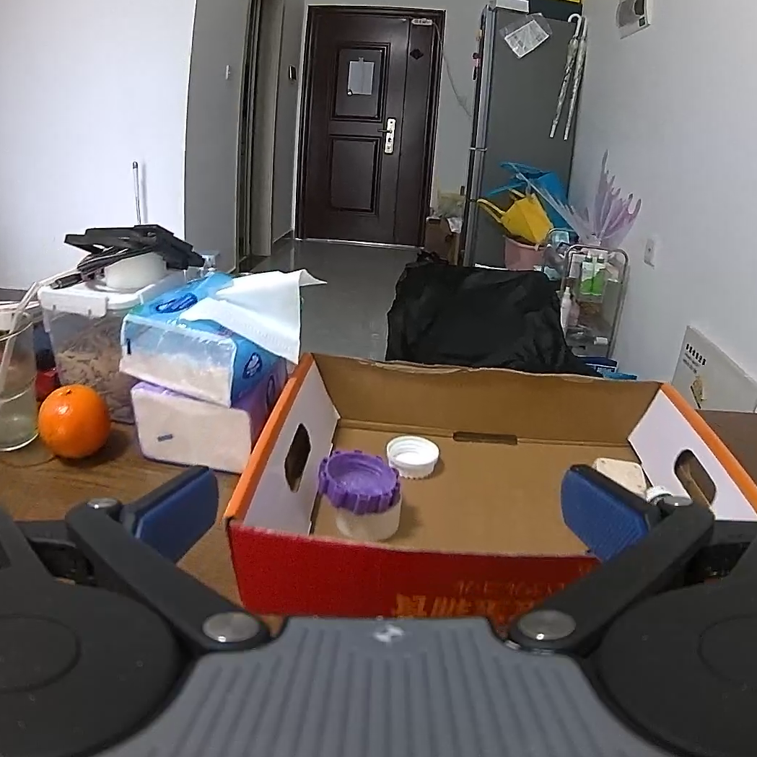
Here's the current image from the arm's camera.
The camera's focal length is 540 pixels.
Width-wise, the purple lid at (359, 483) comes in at 0.05 m.
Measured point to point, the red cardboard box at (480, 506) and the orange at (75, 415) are 0.33 m apart.
